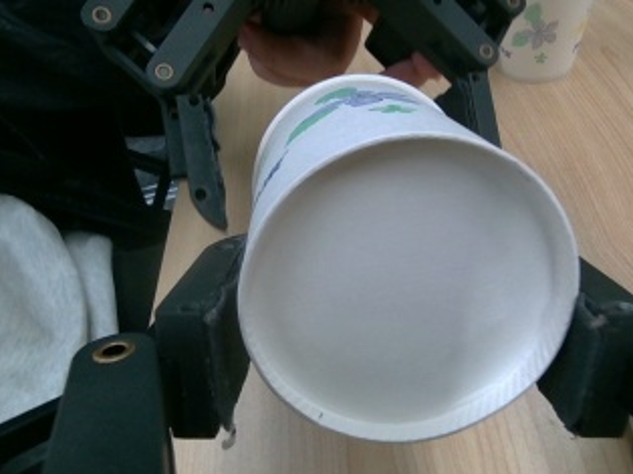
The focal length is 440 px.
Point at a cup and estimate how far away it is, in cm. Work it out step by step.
Position in the image: (408, 291)
Endpoints: (294, 408), (483, 139)
Span in the image = √((483 − 294)² + (408 − 139)²) = 329 px
Real span ≈ 5.2 cm
Distance from the camera = focal length × real span ÷ span in the image = 440 × 5.2 ÷ 329 = 7.0 cm
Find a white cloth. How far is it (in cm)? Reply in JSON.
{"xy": [15, 281], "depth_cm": 28.4}
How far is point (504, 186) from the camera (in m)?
0.067
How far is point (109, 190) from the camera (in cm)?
36.9
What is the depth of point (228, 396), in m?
0.075
